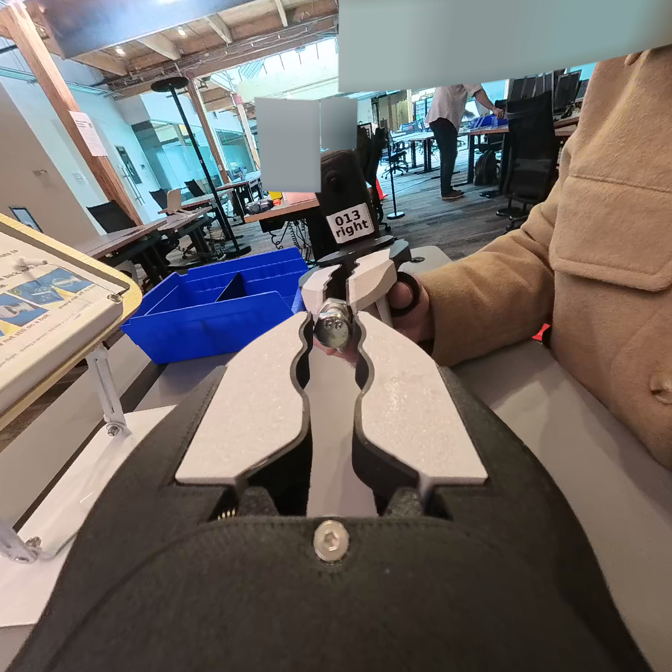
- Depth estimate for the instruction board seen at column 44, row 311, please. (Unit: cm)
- 26.6 cm
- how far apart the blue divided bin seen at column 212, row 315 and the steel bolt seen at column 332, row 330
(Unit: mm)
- 366 mm
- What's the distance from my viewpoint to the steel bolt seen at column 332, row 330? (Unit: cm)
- 13.5 cm
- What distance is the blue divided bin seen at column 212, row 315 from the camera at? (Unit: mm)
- 448 mm
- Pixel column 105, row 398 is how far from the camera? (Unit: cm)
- 34.1 cm
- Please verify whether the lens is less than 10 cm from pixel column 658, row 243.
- no
